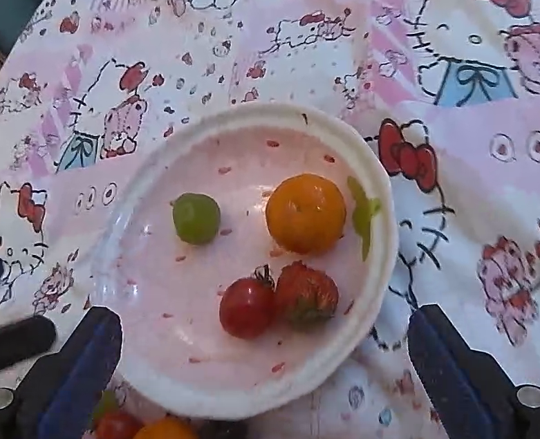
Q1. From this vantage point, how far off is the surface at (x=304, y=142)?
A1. Maybe 26.5cm.

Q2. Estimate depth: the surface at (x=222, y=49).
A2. Maybe 33.8cm.

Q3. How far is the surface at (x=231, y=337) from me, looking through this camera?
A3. Close to 24.2cm.

